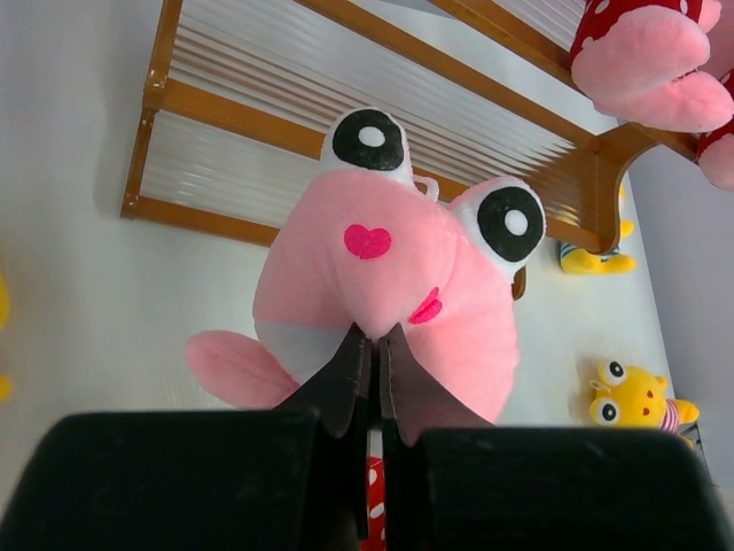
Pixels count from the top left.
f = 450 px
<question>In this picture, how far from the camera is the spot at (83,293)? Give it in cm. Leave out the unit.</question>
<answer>37.8</answer>
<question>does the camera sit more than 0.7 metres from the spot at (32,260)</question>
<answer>no</answer>
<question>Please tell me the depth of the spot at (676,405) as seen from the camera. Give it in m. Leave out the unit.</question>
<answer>0.722</answer>
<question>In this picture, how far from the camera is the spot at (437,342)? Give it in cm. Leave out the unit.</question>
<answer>15.1</answer>
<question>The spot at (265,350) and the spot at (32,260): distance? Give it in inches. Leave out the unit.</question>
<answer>12.2</answer>
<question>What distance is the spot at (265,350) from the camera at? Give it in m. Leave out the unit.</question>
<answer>0.167</answer>
